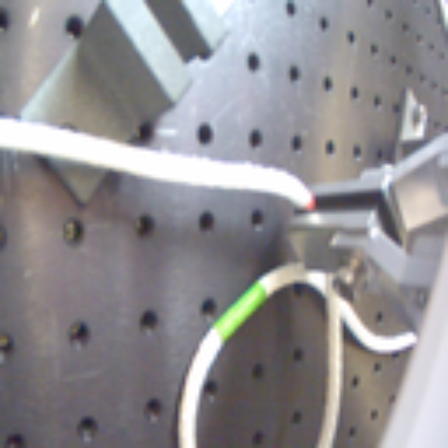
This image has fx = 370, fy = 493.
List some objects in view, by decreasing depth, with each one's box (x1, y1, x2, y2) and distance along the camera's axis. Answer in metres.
1. small metal bracket: [396, 88, 427, 161], 0.224 m
2. gray metal block: [21, 46, 133, 203], 0.100 m
3. gray metal block: [147, 0, 224, 60], 0.098 m
4. small metal bracket: [21, 0, 224, 203], 0.097 m
5. gray metal block: [80, 0, 189, 119], 0.089 m

